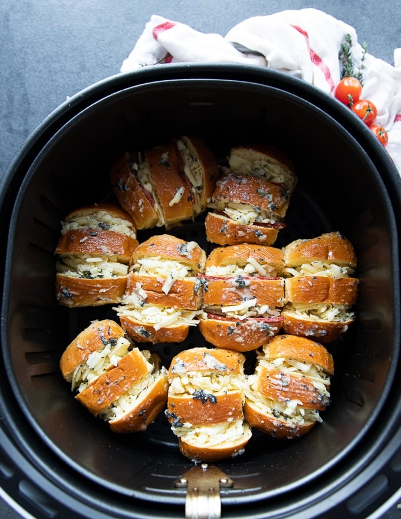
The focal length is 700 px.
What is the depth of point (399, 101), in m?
0.524
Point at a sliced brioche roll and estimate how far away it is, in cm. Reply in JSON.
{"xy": [207, 403], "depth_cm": 45.4}
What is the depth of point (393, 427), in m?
0.403
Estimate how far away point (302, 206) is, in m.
0.533
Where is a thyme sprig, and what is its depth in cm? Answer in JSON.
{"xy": [349, 61], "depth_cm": 52.2}
